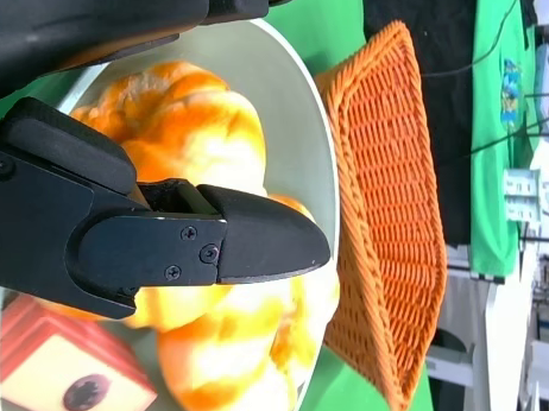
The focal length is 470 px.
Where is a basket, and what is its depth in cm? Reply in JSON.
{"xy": [392, 252], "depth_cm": 48.9}
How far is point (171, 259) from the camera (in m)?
0.083
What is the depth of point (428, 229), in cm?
47.3
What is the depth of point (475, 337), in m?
1.047
